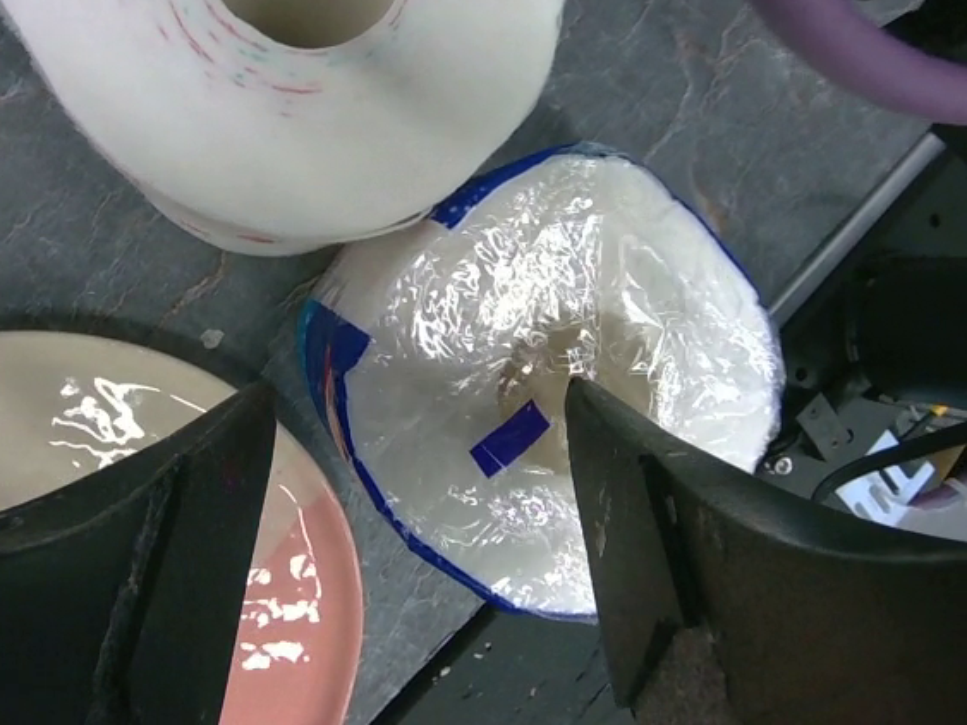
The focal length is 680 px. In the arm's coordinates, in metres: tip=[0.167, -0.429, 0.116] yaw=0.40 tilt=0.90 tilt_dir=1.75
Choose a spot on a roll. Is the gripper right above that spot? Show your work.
Roll: at (449, 328)
Where the gripper would land: (419, 399)
Offset right in the picture ≈ 0.004 m
Offset up in the picture ≈ 0.016 m
Picture right, in the arm's axes = (cos(yaw), sin(yaw)) = (cos(0.40), sin(0.40)) = (0.921, 0.389)
Picture up, in the arm's axes = (-sin(yaw), cos(yaw)) = (-0.389, 0.921)
Move = offset right × picture right + offset up × picture up = 0.004 × (0.921, 0.389) + 0.016 × (-0.389, 0.921) = (-0.003, 0.016) m
Target = tip + move = (0.167, -0.429) + (-0.003, 0.016) = (0.164, -0.413) m
Distance to move = √((-0.003)² + 0.016²) = 0.016 m
Lined up (within 0.02 m)? 0.016 < 0.02, so yes
